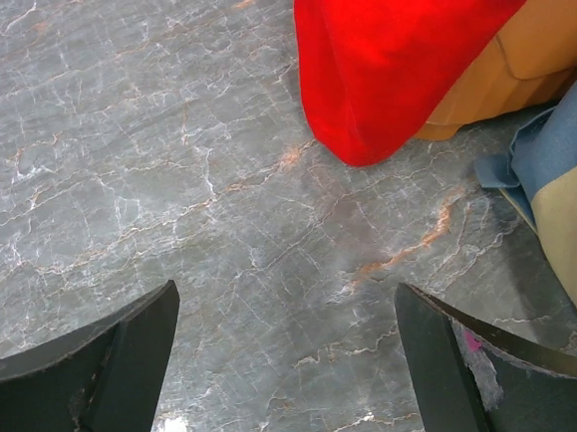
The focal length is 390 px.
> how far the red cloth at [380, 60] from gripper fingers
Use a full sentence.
The separation between the fingertips and the red cloth measures 4.0 inches.
